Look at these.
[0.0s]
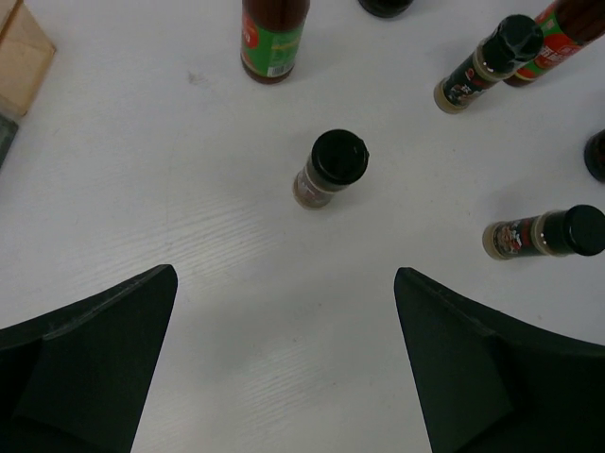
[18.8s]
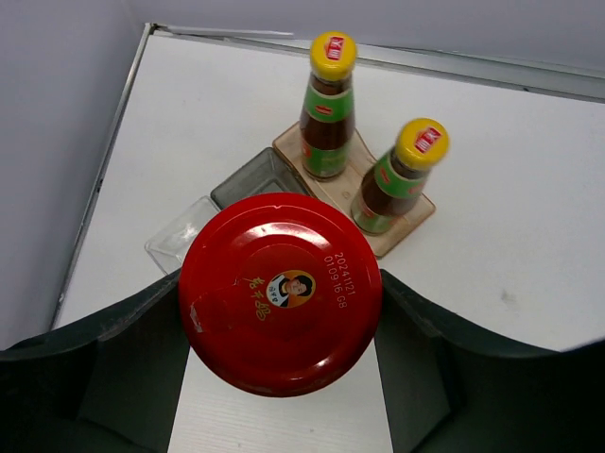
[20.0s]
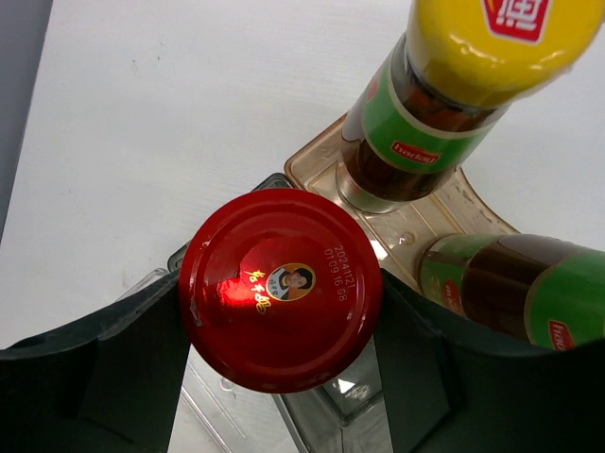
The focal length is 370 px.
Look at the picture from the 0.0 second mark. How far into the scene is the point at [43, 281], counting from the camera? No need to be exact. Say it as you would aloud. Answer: thirty-one centimetres
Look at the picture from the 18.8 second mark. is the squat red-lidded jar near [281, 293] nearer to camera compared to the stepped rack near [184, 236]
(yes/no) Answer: yes
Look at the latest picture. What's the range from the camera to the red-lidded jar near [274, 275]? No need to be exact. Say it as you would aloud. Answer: twelve centimetres
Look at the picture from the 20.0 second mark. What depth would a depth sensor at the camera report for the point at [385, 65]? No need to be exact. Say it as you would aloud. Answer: ten centimetres
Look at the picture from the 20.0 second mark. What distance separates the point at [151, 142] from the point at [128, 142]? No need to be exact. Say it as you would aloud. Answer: two centimetres
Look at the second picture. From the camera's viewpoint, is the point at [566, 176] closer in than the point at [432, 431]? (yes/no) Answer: no
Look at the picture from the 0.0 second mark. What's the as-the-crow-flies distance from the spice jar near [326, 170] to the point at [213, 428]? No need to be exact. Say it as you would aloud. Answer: twenty-four centimetres
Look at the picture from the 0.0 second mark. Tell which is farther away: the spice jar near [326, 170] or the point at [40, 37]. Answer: the point at [40, 37]
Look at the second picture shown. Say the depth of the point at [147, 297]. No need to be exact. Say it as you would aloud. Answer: eleven centimetres
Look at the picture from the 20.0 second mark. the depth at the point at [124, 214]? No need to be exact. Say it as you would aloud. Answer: twenty-seven centimetres
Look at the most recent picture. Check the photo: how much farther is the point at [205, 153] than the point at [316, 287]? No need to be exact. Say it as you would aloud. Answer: fifteen centimetres
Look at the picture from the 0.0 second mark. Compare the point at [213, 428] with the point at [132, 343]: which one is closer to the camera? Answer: the point at [132, 343]
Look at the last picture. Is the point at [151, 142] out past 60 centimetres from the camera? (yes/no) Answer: no
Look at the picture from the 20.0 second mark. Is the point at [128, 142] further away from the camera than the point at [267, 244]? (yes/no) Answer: yes
